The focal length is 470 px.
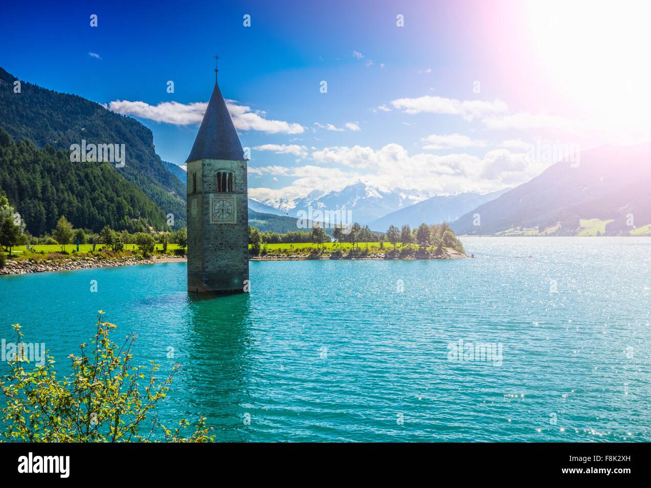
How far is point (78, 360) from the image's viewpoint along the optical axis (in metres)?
12.1

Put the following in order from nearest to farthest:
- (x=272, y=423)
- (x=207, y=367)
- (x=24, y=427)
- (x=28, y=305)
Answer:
(x=24, y=427)
(x=272, y=423)
(x=207, y=367)
(x=28, y=305)

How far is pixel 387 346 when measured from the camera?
131ft

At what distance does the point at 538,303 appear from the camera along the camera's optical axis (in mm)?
67774

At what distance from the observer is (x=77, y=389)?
11.9 metres

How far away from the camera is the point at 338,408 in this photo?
82.4 feet

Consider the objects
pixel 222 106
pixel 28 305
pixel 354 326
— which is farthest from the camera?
pixel 222 106

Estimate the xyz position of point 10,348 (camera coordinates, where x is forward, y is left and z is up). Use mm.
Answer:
(38053, 25260, -8384)

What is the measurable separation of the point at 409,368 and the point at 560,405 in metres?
9.78

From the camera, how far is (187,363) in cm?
3441

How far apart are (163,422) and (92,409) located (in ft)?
42.1

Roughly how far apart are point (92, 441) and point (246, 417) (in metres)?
12.7

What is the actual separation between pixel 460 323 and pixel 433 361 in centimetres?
1827

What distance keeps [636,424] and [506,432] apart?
7.23 metres

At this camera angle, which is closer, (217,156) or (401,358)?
(401,358)

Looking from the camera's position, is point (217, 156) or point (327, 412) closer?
point (327, 412)

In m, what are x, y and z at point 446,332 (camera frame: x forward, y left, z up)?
(46.38, -11.80, -8.65)

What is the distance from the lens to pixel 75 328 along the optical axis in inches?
1801

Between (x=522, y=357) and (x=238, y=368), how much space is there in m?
21.6

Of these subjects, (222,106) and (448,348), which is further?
(222,106)

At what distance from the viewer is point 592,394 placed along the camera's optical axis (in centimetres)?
2833

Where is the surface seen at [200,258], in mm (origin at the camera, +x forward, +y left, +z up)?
(67887, 17909, -2082)

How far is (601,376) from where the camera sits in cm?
3205
